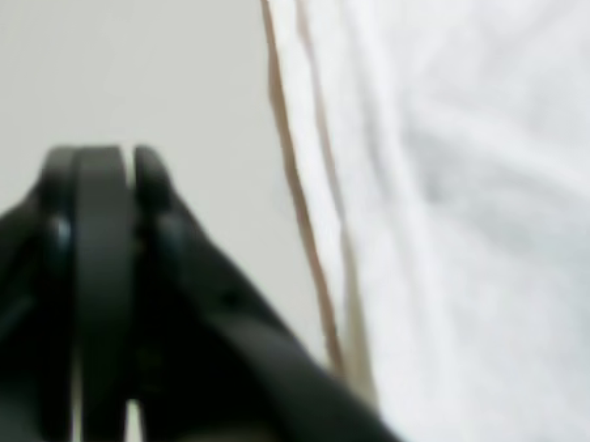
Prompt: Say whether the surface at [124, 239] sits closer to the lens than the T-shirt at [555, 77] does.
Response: Yes

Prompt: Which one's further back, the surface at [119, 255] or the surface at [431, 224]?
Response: The surface at [431, 224]

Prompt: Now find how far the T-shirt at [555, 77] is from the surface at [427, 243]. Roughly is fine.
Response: 6 centimetres

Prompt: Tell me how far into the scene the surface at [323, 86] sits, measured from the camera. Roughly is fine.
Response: 23 centimetres

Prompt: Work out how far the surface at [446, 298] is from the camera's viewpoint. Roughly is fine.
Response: 20 centimetres

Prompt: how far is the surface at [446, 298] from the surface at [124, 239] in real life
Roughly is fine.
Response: 12 centimetres

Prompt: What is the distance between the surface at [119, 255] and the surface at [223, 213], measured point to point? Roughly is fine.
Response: 12 centimetres

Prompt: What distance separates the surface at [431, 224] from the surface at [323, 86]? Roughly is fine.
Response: 6 centimetres

